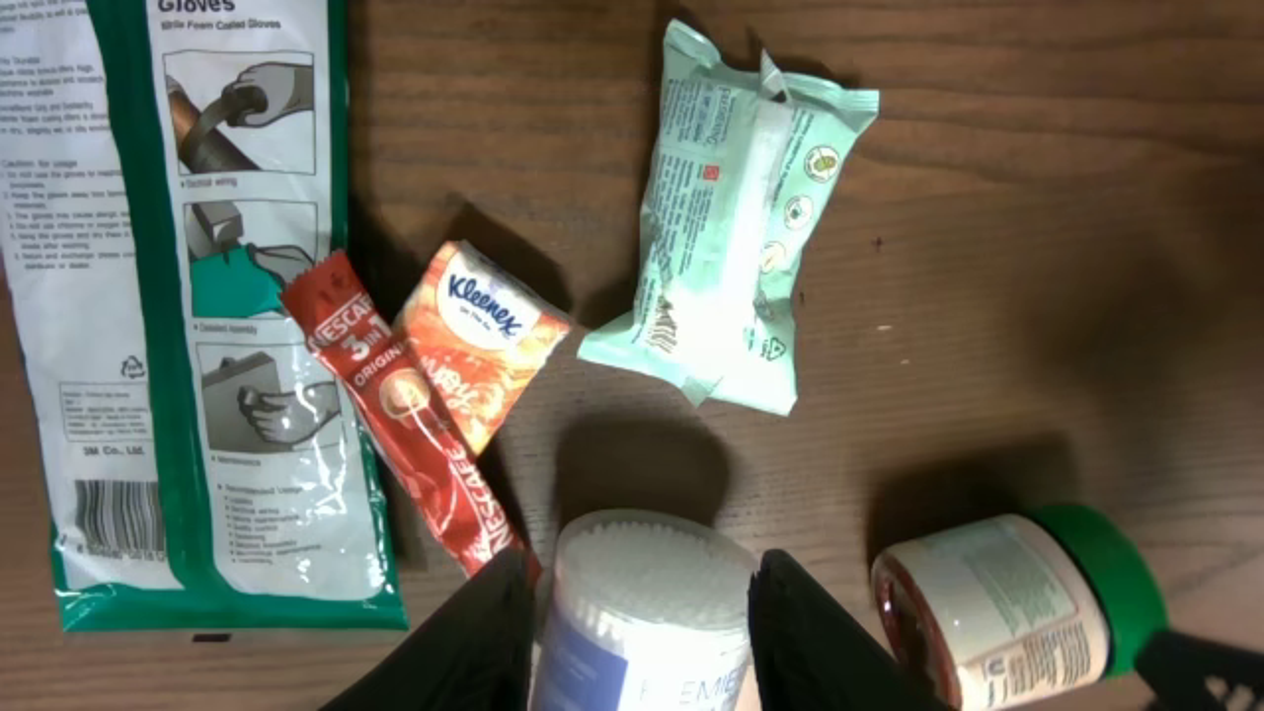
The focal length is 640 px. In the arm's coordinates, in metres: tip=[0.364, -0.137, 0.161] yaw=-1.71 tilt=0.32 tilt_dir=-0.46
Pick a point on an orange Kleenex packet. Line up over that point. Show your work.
Orange Kleenex packet: at (484, 332)
Spot straight below the gripper: (590, 374)
Offset right in the image: about -0.038 m
Offset up in the image: about 0.021 m
Image right, in the arm's axes = (cos(yaw), sin(yaw)) = (cos(-1.71), sin(-1.71)) = (-0.139, -0.990)
Image up, in the arm's axes = (-sin(yaw), cos(yaw)) = (0.990, -0.139)
Move = offset right * image right + offset up * image up = -0.038 * (-0.139, -0.990) + 0.021 * (0.990, -0.139) = (0.026, 0.035) m
Goal = tip + move = (0.364, -0.137) + (0.026, 0.035) = (0.390, -0.102) m
Length of the move = sqrt(0.026^2 + 0.035^2) = 0.044 m
Lined up before the move (within 0.02 m)? 0.044 >= 0.02, so no
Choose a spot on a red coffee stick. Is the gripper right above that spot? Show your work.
Red coffee stick: at (352, 344)
Spot straight below the gripper: (590, 374)
Offset right in the image: about -0.077 m
Offset up in the image: about 0.019 m
Image right, in the arm's axes = (cos(yaw), sin(yaw)) = (cos(-1.71), sin(-1.71)) = (-0.139, -0.990)
Image up, in the arm's axes = (-sin(yaw), cos(yaw)) = (0.990, -0.139)
Move = offset right * image right + offset up * image up = -0.077 * (-0.139, -0.990) + 0.019 * (0.990, -0.139) = (0.030, 0.074) m
Goal = tip + move = (0.364, -0.137) + (0.030, 0.074) = (0.394, -0.063) m
Length of the move = sqrt(0.030^2 + 0.074^2) = 0.080 m
Lined up (within 0.02 m)? 0.080 >= 0.02, so no
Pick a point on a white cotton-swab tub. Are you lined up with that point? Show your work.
White cotton-swab tub: at (646, 638)
Spot straight below the gripper: (590, 374)
Offset right in the image: about 0.015 m
Offset up in the image: about -0.073 m
Image right, in the arm's axes = (cos(yaw), sin(yaw)) = (cos(-1.71), sin(-1.71)) = (-0.139, -0.990)
Image up, in the arm's axes = (-sin(yaw), cos(yaw)) = (0.990, -0.139)
Move = offset right * image right + offset up * image up = 0.015 * (-0.139, -0.990) + (-0.073) * (0.990, -0.139) = (-0.074, -0.005) m
Goal = tip + move = (0.364, -0.137) + (-0.074, -0.005) = (0.290, -0.142) m
Length of the move = sqrt((-0.074)^2 + (-0.005)^2) = 0.074 m
Lined up (within 0.02 m)? 0.074 >= 0.02, so no
